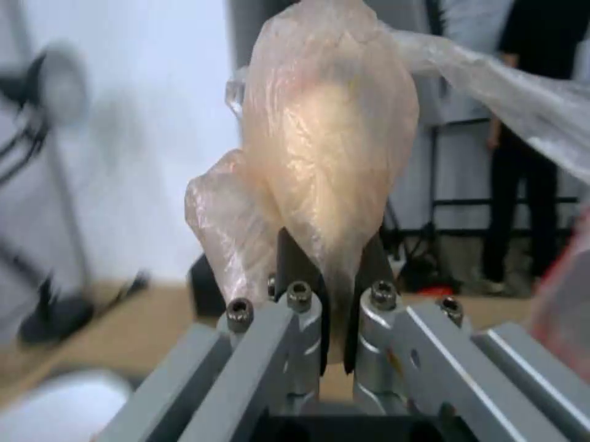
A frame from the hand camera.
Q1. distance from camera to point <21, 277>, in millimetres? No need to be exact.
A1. approx. 670 millimetres

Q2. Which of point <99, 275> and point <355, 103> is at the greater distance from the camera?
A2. point <99, 275>

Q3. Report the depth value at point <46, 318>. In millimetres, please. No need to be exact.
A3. approx. 688 millimetres

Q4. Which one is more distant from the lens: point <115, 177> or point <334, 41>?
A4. point <115, 177>

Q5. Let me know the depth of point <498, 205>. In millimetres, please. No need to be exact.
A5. approx. 2084 millimetres

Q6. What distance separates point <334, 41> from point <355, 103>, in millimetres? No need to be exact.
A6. approx. 20 millimetres

